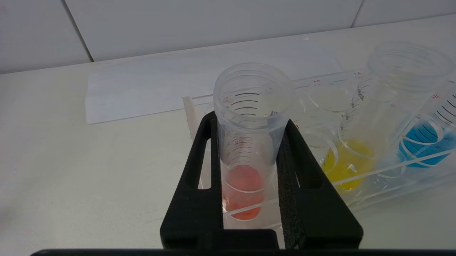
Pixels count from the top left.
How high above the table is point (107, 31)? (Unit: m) Roughly 0.036 metres
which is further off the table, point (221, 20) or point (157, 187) Point (221, 20)
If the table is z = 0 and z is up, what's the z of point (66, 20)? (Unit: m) Roughly 0.054 metres
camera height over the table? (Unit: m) Roughly 0.181 metres
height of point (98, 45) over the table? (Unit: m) Roughly 0.019 metres
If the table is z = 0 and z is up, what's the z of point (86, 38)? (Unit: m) Roughly 0.031 metres
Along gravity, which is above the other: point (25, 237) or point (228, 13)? Point (228, 13)
